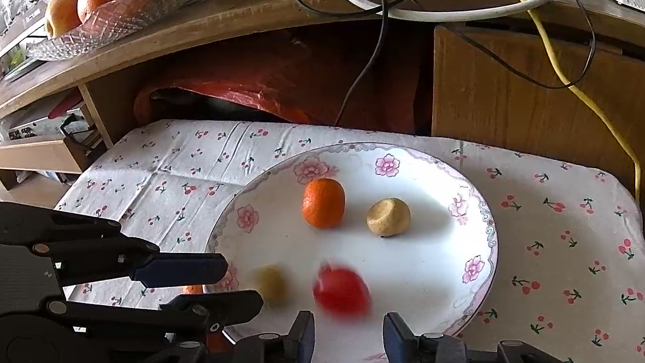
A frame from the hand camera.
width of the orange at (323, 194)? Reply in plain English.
Close to 2.9 centimeters.
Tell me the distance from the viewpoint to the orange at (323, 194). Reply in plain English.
Maybe 23.8 centimeters.
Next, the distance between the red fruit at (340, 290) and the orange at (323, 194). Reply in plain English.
Around 7.0 centimeters.
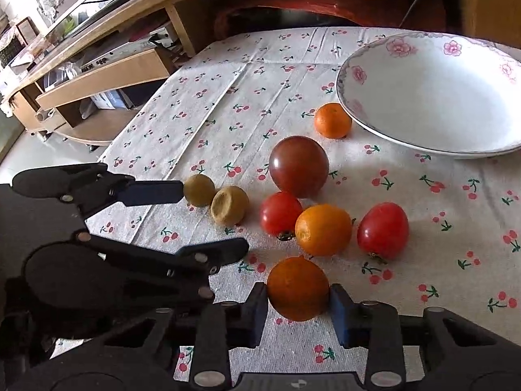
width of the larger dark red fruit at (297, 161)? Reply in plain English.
Close to 4.1 centimeters.
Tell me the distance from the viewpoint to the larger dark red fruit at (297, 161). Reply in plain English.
Maybe 19.0 centimeters.
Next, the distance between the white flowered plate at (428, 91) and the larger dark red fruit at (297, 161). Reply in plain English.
Around 14.9 centimeters.
